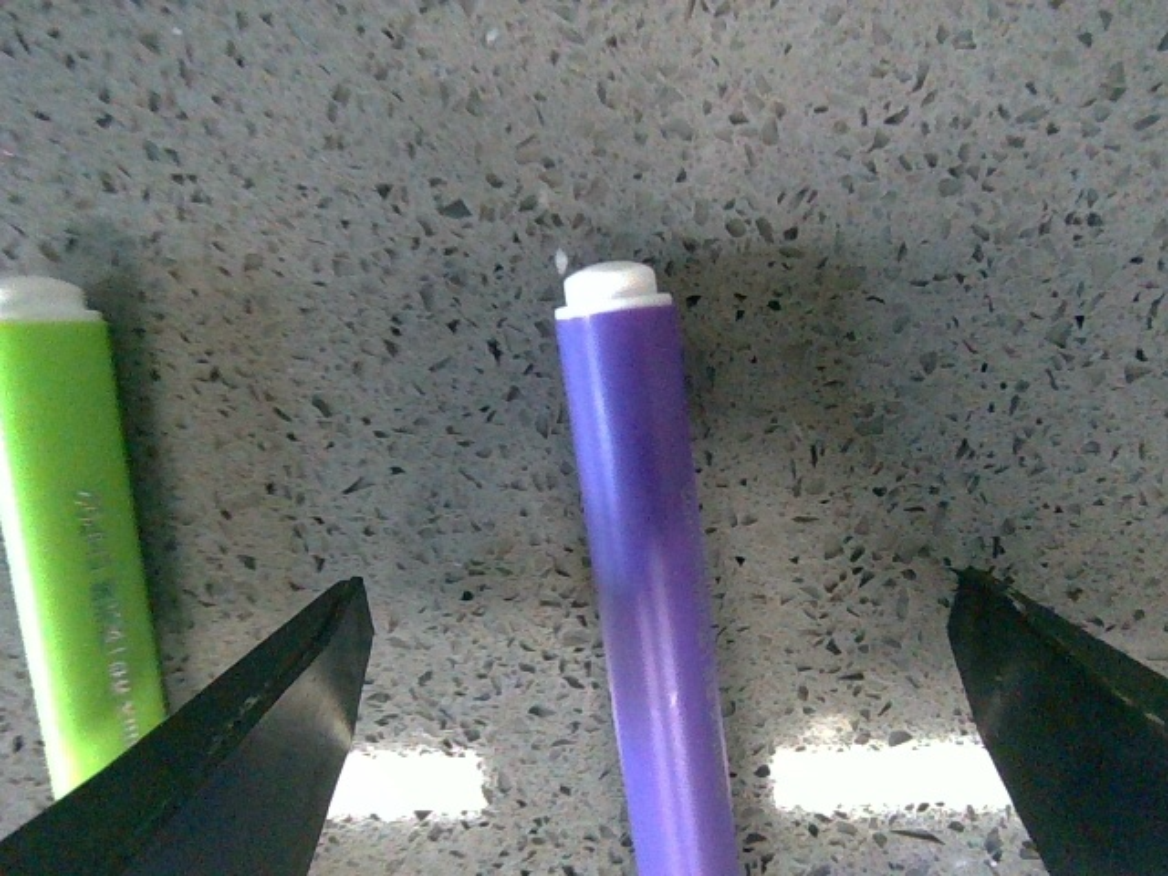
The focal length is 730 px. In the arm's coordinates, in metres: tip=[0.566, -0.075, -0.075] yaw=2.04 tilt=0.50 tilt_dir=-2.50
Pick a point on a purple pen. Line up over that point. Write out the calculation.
Purple pen: at (648, 584)
Going straight down, the gripper lands at: (647, 601)
Offset right in the picture ~ 0.000 m
Offset up in the picture ~ 0.003 m
Picture right, in the arm's axes = (cos(yaw), sin(yaw)) = (cos(2.04), sin(2.04)) = (-0.452, 0.892)
Picture up, in the arm's axes = (-sin(yaw), cos(yaw)) = (-0.892, -0.452)
Move = offset right * picture right + offset up * picture up = 0.000 * (-0.452, 0.892) + 0.003 * (-0.892, -0.452) = (-0.003, -0.001) m
Target = tip + move = (0.566, -0.075) + (-0.003, -0.001) = (0.563, -0.076) m
Length of the move = sqrt((-0.003)**2 + (-0.001)**2) = 0.003 m
Lined up already (within 0.02 m)? 0.003 < 0.02, so yes
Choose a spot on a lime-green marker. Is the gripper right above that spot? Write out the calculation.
Lime-green marker: at (79, 530)
Going straight down, the gripper lands at: (647, 601)
Offset right in the picture ~ -0.079 m
Offset up in the picture ~ 0.008 m
Picture right, in the arm's axes = (cos(yaw), sin(yaw)) = (cos(2.04), sin(2.04)) = (-0.452, 0.892)
Picture up, in the arm's axes = (-sin(yaw), cos(yaw)) = (-0.892, -0.452)
Move = offset right * picture right + offset up * picture up = -0.079 * (-0.452, 0.892) + 0.008 * (-0.892, -0.452) = (0.029, -0.074) m
Target = tip + move = (0.566, -0.075) + (0.029, -0.074) = (0.595, -0.149) m
Length of the move = sqrt(0.029**2 + (-0.074)**2) = 0.079 m
Lined up (within 0.02 m)? 0.079 >= 0.02, so no
